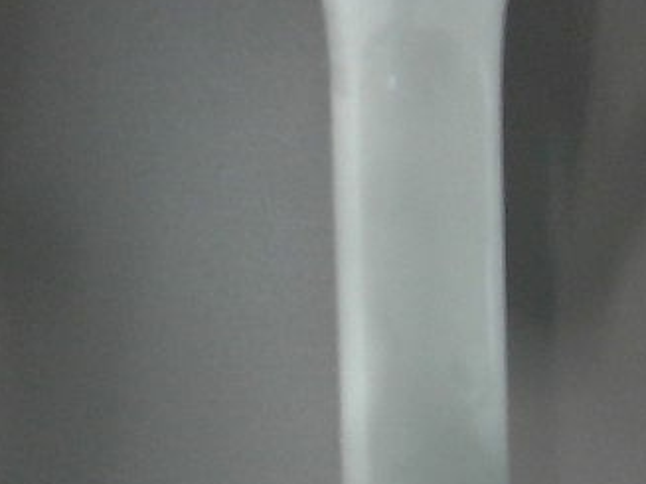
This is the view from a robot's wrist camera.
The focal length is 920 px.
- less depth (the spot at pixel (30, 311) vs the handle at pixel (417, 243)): the handle at pixel (417, 243)
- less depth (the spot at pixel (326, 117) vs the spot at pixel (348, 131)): the spot at pixel (348, 131)
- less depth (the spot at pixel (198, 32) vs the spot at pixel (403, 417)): the spot at pixel (403, 417)
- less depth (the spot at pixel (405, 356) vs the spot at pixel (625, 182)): the spot at pixel (405, 356)
